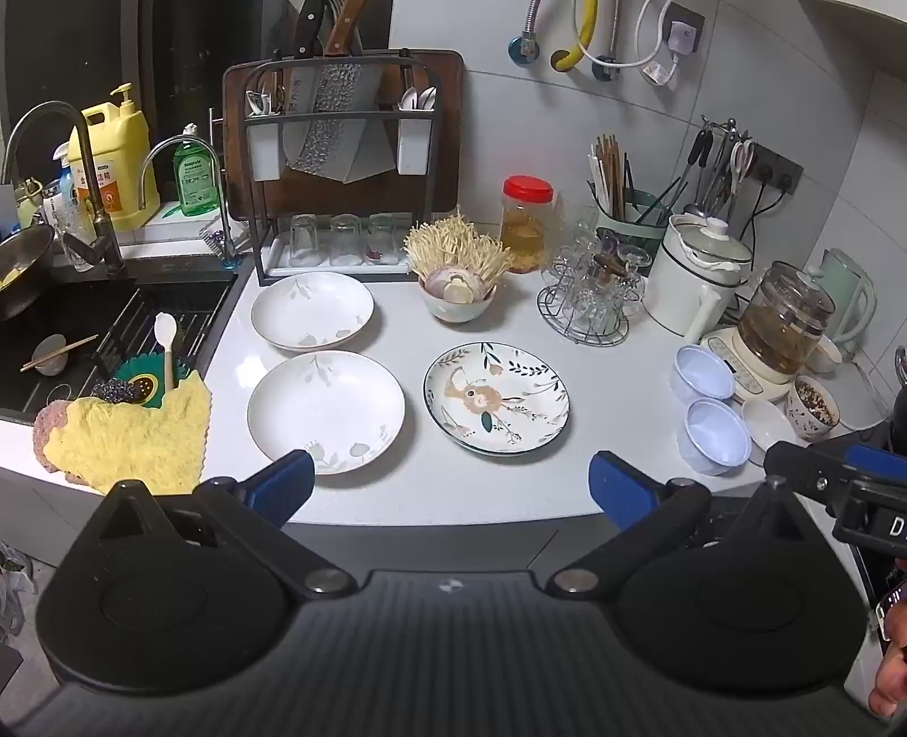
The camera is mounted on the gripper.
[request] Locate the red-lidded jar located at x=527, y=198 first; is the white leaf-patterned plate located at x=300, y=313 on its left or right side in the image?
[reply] left
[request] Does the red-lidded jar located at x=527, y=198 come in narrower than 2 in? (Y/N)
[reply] N
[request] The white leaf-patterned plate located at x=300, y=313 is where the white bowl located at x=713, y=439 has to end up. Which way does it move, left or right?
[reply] left
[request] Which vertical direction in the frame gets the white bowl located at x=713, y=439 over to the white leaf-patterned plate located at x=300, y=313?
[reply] up
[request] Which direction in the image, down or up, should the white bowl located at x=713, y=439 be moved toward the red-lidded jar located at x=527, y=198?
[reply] up
